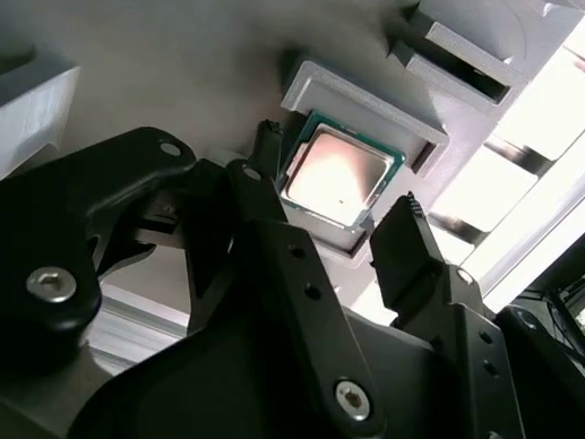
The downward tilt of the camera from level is 57°.
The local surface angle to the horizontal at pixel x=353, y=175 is 3°.
